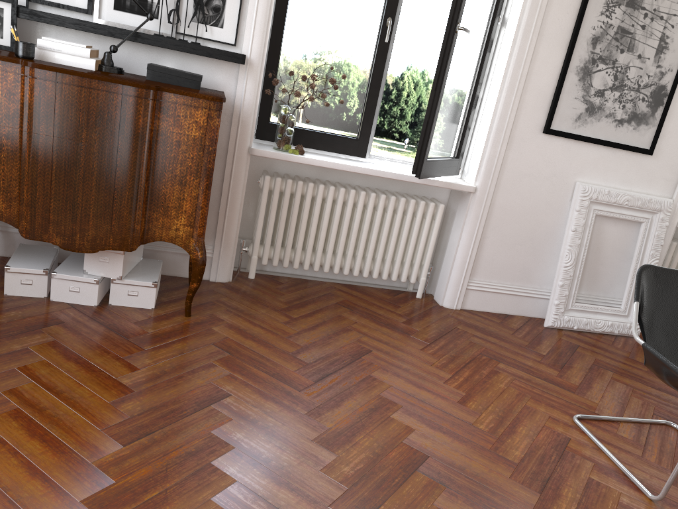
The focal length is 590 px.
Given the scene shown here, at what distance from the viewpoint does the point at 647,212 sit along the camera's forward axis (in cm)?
433

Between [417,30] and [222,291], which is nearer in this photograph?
[222,291]

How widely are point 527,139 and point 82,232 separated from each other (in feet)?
9.38

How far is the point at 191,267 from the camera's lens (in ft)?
12.0

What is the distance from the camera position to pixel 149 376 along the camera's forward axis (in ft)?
8.59

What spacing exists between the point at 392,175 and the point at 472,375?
1.39 metres

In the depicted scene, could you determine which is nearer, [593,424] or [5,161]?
[5,161]

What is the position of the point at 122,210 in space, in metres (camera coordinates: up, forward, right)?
(0.28, 2.94, -1.09)

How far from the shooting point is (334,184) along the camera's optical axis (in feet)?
13.9

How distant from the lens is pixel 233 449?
2.27m

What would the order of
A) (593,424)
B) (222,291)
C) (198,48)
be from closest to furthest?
(593,424) → (198,48) → (222,291)

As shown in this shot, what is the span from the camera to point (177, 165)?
2973mm

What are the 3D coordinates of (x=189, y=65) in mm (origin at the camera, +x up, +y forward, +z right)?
(1172, 3419, -870)

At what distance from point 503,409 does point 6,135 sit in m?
2.77

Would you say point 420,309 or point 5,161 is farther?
point 420,309

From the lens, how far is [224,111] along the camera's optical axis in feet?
11.6

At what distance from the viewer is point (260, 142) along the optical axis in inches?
154

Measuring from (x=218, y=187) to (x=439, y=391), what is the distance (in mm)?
1832

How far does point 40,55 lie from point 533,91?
2.93m

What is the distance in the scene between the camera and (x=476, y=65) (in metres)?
3.90

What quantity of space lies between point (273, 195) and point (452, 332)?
149cm

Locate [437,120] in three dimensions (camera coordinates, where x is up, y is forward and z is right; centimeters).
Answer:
(90, 362, 61)

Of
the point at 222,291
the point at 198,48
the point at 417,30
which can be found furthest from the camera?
the point at 417,30
